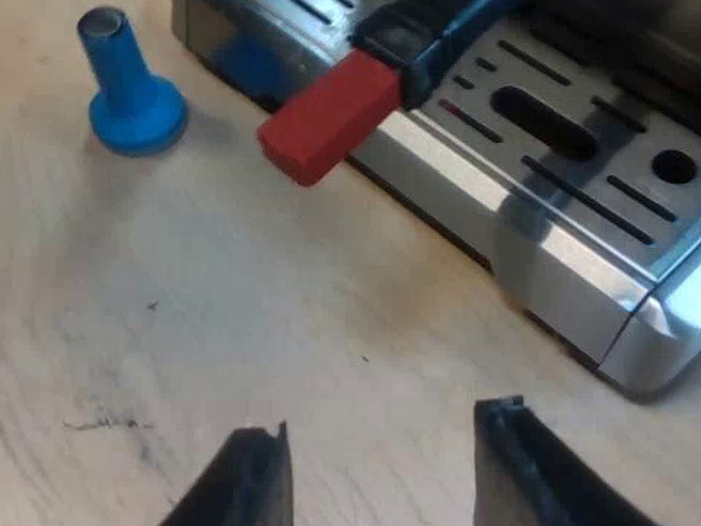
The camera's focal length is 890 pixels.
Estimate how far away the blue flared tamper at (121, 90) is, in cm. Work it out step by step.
True size: about 7.4 cm
Endpoints: (77, 27), (163, 150)
Apparent size = sqrt((163 - 77)^2 + (150 - 27)^2) = 150 px
Depth = focal length * true size / apparent size = 890 * 7.4 / 150 = 43.9 cm
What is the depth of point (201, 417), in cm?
38.8
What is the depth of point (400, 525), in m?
0.359
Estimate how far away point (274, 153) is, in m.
0.274
